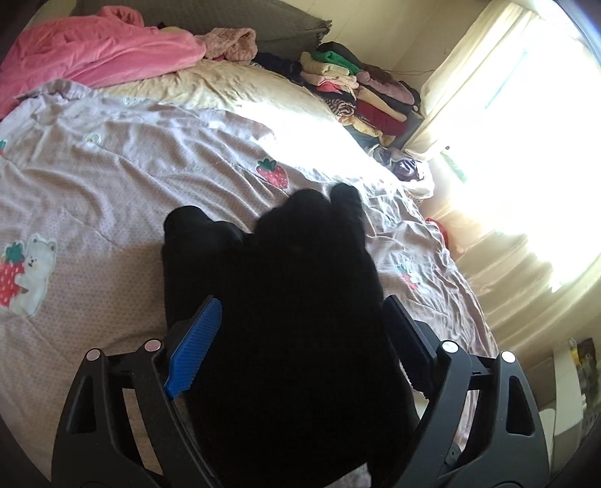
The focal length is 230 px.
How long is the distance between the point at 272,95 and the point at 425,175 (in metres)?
1.22

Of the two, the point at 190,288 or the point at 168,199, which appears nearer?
the point at 190,288

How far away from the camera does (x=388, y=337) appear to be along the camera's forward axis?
0.11 metres

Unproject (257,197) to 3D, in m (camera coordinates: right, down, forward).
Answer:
(-0.060, -0.061, 0.324)

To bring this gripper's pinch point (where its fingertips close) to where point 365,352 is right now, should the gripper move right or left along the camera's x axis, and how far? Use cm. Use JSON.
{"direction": "right", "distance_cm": 3.3}

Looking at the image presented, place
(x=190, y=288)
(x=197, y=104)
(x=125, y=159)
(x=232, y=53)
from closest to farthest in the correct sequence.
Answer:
1. (x=190, y=288)
2. (x=125, y=159)
3. (x=197, y=104)
4. (x=232, y=53)

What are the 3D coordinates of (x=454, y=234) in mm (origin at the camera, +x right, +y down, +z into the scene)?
(1154, -43, 1460)

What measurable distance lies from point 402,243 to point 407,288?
13.7 centimetres

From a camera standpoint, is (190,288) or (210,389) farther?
(190,288)

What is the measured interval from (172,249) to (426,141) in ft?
6.22

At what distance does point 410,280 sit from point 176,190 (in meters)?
0.41

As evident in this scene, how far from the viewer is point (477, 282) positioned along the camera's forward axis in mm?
1262

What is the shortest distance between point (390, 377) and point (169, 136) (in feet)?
1.25

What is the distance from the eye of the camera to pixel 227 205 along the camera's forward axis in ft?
0.94

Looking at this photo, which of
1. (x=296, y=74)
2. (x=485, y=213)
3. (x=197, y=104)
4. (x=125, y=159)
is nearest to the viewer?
(x=125, y=159)

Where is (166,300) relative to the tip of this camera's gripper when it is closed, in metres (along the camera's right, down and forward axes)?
(-0.100, 0.011, 0.018)

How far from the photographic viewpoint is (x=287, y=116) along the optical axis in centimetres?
67.8

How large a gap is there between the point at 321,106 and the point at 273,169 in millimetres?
903

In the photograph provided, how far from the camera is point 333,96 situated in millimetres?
1339

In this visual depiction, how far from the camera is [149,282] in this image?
175mm

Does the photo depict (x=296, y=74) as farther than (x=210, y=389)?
Yes

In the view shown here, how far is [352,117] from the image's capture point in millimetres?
1441

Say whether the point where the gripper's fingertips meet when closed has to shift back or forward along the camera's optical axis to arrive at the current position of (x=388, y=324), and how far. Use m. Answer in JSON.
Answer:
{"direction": "back", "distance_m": 0.029}

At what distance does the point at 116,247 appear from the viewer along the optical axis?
17.4 cm

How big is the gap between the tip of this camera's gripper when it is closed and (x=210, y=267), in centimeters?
7.0

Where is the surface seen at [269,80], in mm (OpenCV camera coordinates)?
(-166, -853, 1019)

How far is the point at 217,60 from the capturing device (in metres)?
0.97
